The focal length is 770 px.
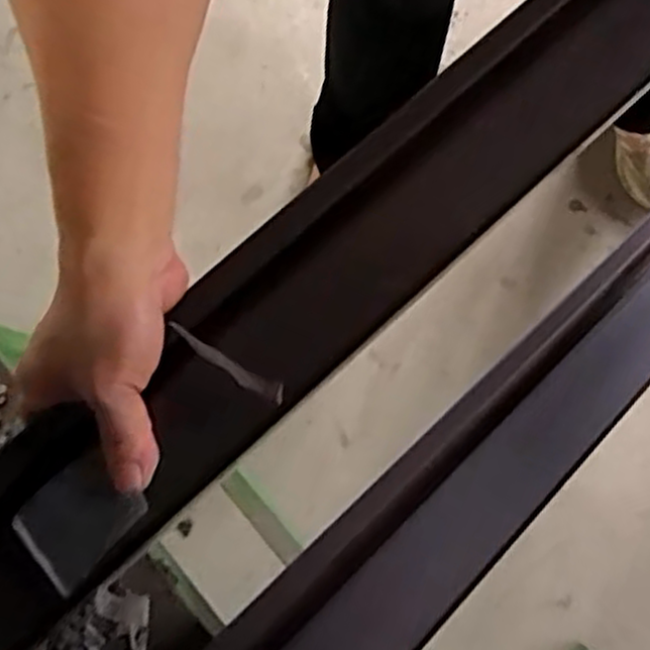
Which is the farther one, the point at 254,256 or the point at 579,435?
the point at 579,435

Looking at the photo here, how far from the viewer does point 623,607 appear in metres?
1.091

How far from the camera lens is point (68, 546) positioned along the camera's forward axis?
0.441 m

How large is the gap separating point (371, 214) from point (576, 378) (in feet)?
0.747

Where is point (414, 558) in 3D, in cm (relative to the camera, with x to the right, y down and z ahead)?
(6.0, 15.0, 51.8)

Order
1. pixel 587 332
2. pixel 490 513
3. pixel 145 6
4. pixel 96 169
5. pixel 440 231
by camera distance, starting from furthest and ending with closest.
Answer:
pixel 587 332 → pixel 490 513 → pixel 440 231 → pixel 96 169 → pixel 145 6

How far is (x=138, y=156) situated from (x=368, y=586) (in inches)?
11.96

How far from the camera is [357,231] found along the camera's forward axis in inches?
17.84

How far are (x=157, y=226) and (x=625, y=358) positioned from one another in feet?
1.210

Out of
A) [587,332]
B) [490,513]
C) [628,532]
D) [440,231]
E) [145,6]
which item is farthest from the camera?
[628,532]

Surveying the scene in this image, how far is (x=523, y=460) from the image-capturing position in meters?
0.549

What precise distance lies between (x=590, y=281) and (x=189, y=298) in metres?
0.337

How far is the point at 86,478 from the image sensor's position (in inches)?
17.27

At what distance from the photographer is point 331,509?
1.131 m

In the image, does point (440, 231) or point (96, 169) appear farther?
point (440, 231)

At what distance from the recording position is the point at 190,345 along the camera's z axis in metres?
0.462

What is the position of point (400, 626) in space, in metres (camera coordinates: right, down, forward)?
(0.048, 0.185, 0.499)

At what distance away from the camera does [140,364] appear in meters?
0.422

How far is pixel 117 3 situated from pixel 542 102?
255 mm

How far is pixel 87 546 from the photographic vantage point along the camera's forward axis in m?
0.440

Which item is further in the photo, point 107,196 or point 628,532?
point 628,532

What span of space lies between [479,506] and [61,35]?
0.389 m

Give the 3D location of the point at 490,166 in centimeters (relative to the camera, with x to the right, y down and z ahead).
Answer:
(10.0, -9.6, 44.8)
